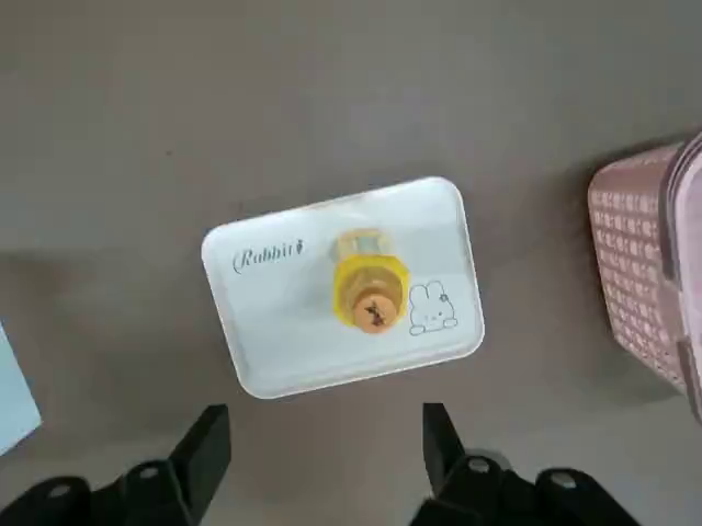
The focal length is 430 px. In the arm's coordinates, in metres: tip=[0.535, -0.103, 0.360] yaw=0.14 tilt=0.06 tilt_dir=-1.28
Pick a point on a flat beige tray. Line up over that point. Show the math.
Flat beige tray: at (275, 329)
Going straight down, the gripper lands at: (339, 298)
Gap right in the image ~ -0.083 m
Gap up in the image ~ -0.083 m
Image right, in the arm's axes = (cos(yaw), sin(yaw)) = (cos(0.14), sin(0.14)) = (0.990, 0.140)
Image up, in the arm's axes = (-sin(yaw), cos(yaw)) = (-0.140, 0.990)
Move = gap right * image right + gap up * image up = -0.083 * (0.990, 0.140) + (-0.083) * (-0.140, 0.990) = (-0.071, -0.094) m
Goal = tip + move = (0.535, -0.103) + (-0.071, -0.094) = (0.464, -0.197) m
Distance to move = sqrt((-0.071)**2 + (-0.094)**2) = 0.118 m
Lined up before the move (within 0.02 m)? 0.118 >= 0.02, so no
